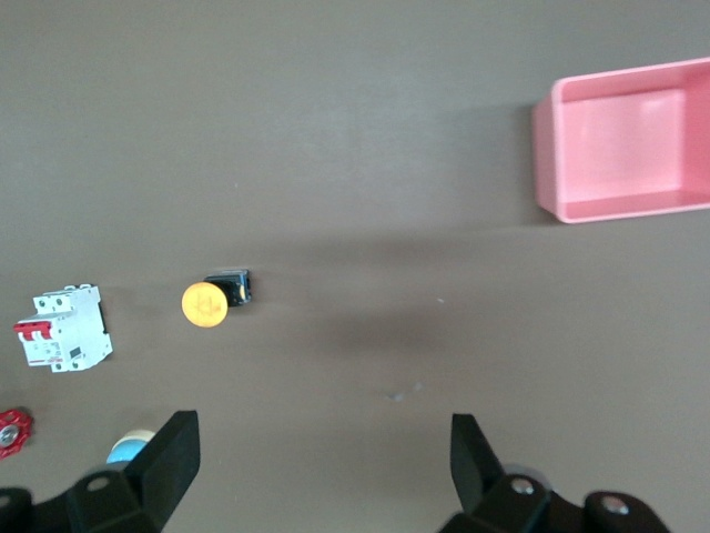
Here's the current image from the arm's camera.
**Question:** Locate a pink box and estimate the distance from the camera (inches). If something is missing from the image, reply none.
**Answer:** (621,142), 15.2 inches

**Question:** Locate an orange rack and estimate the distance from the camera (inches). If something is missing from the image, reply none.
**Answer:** none

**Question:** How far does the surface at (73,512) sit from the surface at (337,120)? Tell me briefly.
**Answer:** distance from the surface at (337,120) to the surface at (73,512) is roughly 14.3 inches

